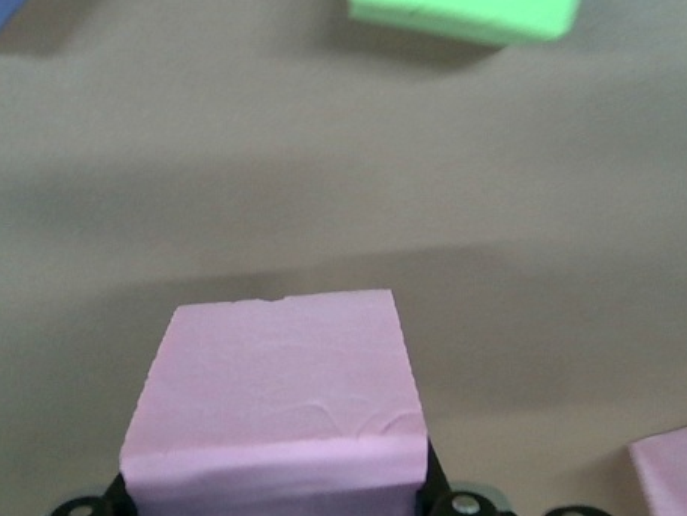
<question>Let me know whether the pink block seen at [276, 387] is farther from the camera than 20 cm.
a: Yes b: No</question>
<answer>b: No</answer>
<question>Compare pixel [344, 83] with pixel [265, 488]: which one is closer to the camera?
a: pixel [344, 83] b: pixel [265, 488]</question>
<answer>b: pixel [265, 488]</answer>
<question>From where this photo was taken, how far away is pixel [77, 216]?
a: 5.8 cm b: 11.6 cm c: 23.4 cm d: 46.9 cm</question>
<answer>c: 23.4 cm</answer>
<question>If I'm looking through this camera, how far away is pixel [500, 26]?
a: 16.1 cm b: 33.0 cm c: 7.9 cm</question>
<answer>a: 16.1 cm</answer>
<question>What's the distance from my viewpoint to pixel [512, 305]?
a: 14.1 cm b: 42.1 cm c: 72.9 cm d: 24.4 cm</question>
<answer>d: 24.4 cm</answer>
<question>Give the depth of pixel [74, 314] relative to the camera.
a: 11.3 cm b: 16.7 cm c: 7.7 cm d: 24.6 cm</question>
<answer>d: 24.6 cm</answer>
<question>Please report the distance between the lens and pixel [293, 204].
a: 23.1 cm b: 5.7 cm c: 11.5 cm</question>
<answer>a: 23.1 cm</answer>
